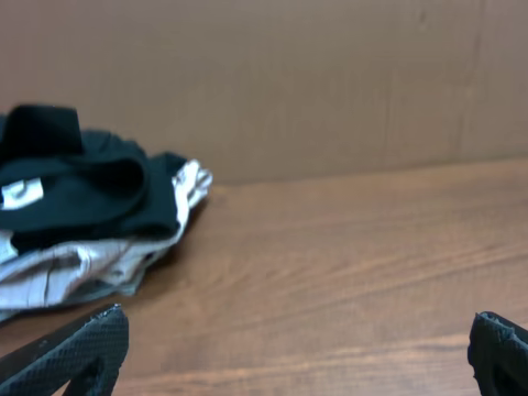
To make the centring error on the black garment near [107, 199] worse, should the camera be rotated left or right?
right

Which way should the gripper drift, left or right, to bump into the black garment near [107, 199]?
left

